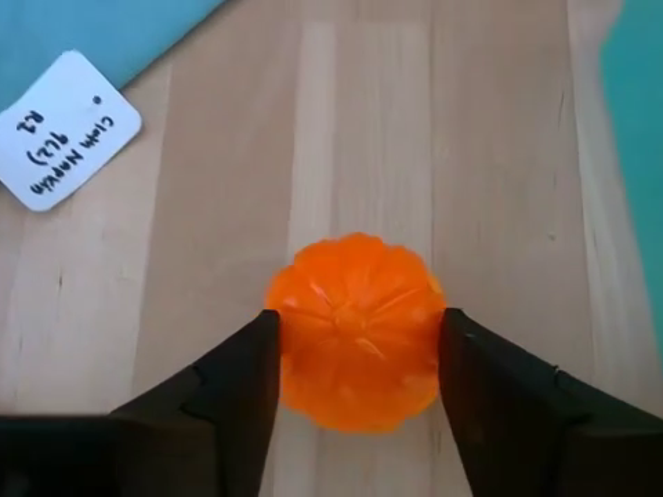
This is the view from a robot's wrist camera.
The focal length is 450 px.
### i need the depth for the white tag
approx. 152 mm

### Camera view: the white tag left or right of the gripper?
left

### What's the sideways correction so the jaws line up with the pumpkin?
left by 1 mm

